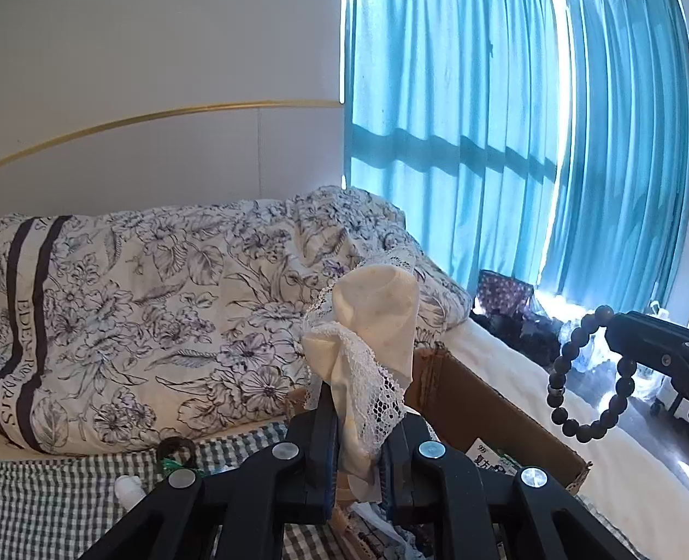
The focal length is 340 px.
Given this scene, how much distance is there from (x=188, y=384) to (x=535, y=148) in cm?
211.0

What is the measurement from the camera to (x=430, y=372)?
0.456 meters

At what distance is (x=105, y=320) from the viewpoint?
596 mm

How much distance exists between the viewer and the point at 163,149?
100.8 cm

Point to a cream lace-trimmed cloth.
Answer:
(372, 342)

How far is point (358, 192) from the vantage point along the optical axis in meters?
0.939

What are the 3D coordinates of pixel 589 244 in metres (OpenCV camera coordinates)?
(1.620, -0.264, 1.797)

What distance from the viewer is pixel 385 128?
4.546 ft

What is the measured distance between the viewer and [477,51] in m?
1.354

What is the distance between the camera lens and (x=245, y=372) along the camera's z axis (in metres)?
0.517

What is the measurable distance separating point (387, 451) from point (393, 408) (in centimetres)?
1.6

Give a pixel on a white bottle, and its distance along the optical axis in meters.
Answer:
[129,489], 0.330 meters

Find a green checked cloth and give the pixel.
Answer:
(38, 505)

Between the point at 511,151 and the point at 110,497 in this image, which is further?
the point at 511,151

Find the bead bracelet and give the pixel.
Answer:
(584, 368)

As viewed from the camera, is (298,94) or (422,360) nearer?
(422,360)

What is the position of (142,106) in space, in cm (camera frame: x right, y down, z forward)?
(-71.4, -62.5, 92.3)

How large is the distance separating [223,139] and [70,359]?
888 millimetres

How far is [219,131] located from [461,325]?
1.020m

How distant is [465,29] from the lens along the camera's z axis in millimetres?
1285

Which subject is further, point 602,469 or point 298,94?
point 298,94

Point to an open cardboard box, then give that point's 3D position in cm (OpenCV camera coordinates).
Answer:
[494, 418], at (18.3, 16.7, 35.7)
